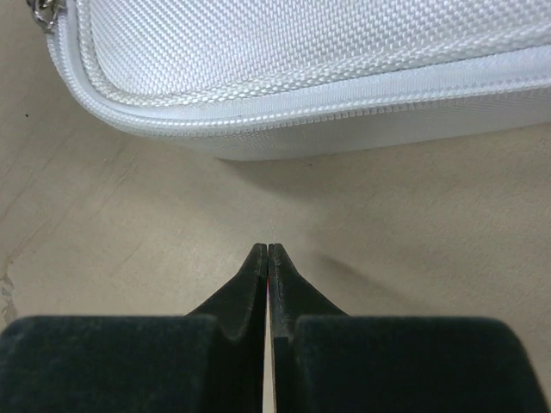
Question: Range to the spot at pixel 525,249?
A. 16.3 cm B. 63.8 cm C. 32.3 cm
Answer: A

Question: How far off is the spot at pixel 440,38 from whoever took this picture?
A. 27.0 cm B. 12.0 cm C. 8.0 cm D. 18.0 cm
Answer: C

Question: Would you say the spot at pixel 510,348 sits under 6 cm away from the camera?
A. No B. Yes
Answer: B

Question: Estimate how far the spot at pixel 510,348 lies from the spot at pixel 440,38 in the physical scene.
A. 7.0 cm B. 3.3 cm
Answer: A

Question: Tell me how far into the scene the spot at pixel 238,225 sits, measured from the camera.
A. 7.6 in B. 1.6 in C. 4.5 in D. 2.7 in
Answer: A

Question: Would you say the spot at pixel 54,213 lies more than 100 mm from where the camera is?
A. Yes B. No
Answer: A

